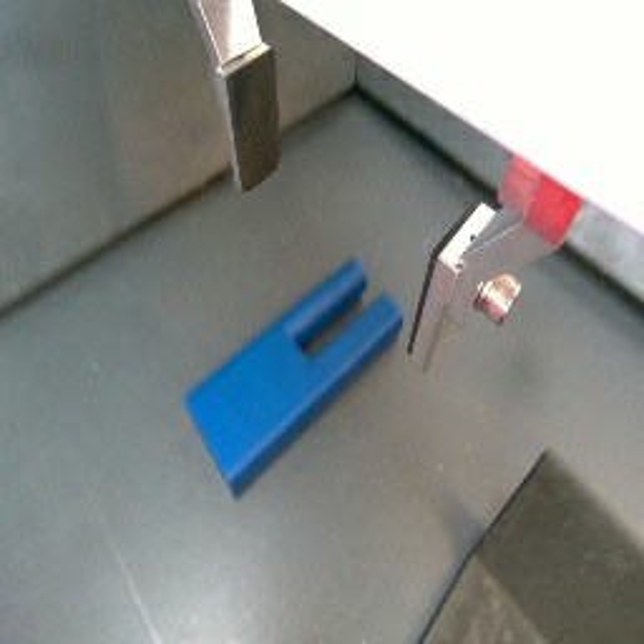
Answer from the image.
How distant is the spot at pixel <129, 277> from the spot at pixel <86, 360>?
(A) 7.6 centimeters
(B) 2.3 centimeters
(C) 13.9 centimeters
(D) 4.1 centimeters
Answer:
D
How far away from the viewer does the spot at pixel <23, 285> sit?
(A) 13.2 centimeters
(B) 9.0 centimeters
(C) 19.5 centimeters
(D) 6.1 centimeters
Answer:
C
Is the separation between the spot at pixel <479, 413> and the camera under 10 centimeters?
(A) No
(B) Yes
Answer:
A
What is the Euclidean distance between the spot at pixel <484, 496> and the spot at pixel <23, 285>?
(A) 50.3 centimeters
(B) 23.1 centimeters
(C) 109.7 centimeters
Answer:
B
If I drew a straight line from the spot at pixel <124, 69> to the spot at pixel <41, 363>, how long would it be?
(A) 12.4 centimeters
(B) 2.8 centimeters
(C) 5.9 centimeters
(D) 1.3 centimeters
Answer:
A
